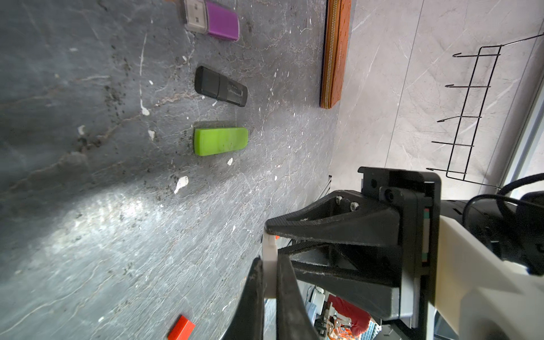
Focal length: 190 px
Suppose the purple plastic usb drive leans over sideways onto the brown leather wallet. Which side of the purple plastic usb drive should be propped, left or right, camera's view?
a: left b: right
b

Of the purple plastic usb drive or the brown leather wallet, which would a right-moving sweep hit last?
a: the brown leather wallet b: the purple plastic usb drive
a

